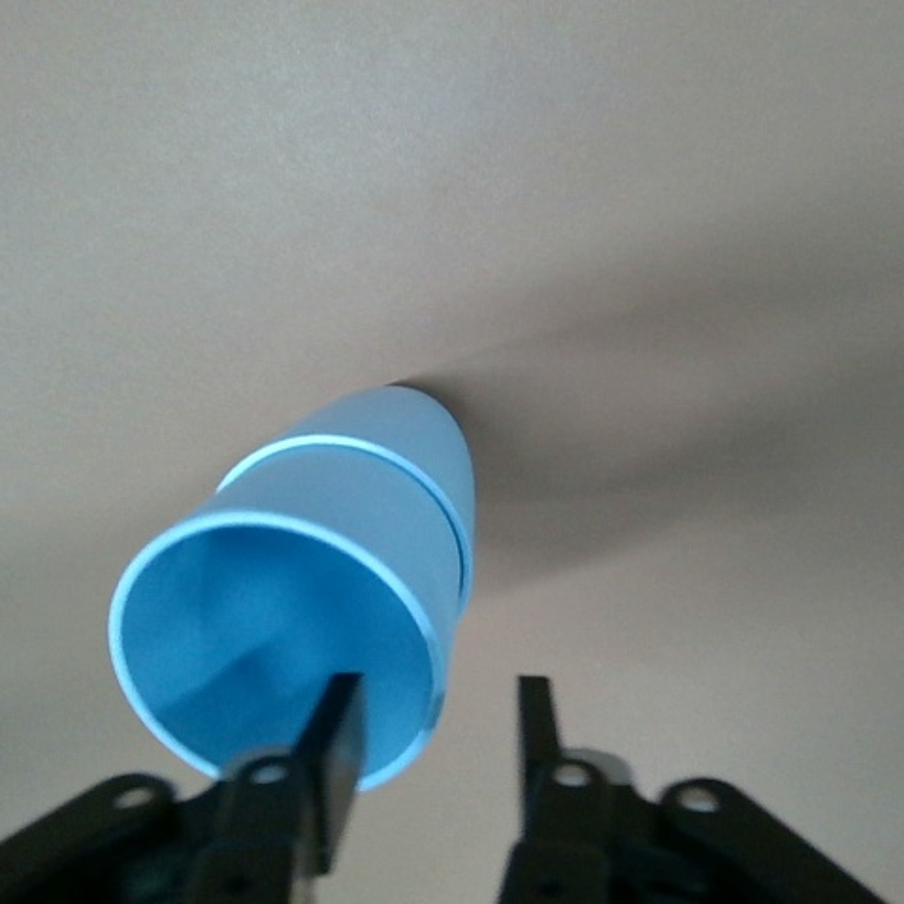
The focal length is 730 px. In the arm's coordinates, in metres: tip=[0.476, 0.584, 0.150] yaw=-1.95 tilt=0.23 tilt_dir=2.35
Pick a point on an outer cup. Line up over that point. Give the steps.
Outer cup: at (322, 564)
Spot straight below the gripper: (444, 720)
Gap right in the image ~ -0.047 m
Gap up in the image ~ 0.004 m
Image right, in the arm's axes = (cos(yaw), sin(yaw)) = (cos(-1.95), sin(-1.95)) = (-0.370, -0.929)
Image up, in the arm's axes = (-sin(yaw), cos(yaw)) = (0.929, -0.370)
Move = gap right * image right + gap up * image up = -0.047 * (-0.370, -0.929) + 0.004 * (0.929, -0.370) = (0.021, 0.042) m
Target = tip + move = (0.476, 0.584) + (0.021, 0.042) = (0.497, 0.626) m
Length of the move = sqrt(0.021**2 + 0.042**2) = 0.047 m
Lined up already (within 0.02 m)? 0.047 >= 0.02, so no
